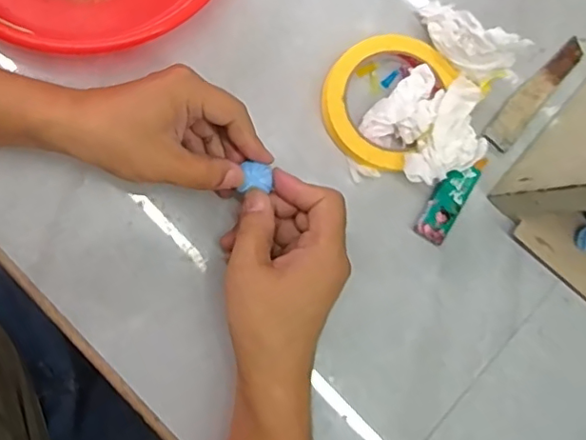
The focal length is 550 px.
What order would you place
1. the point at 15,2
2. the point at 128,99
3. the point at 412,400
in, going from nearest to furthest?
the point at 128,99
the point at 15,2
the point at 412,400

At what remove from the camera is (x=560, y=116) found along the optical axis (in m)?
0.487

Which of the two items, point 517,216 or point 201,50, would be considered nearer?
point 201,50

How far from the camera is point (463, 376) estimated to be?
0.472 metres

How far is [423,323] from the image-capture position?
0.465 meters

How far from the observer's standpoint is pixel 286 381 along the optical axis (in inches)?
14.42

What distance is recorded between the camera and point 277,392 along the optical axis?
362mm

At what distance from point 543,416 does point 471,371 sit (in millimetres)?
58

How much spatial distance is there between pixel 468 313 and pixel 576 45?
0.775ft

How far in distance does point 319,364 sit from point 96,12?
1.042 ft

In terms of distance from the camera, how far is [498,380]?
47.7 cm

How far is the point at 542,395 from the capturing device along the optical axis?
1.578 ft

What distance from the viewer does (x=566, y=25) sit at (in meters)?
0.507

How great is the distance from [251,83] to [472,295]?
232 millimetres

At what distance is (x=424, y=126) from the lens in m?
0.442

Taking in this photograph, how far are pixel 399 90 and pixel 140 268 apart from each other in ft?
0.784

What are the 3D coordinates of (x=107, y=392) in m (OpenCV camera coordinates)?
(-0.175, 0.160, 0.518)

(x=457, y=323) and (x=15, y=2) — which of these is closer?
(x=15, y=2)

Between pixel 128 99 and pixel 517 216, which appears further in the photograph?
pixel 517 216

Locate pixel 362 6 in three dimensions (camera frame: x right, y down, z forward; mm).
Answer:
(55, -177, 461)

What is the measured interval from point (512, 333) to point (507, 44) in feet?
0.709

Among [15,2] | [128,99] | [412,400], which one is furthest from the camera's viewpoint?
[412,400]

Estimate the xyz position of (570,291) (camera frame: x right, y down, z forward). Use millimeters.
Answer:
(198, 48, 489)
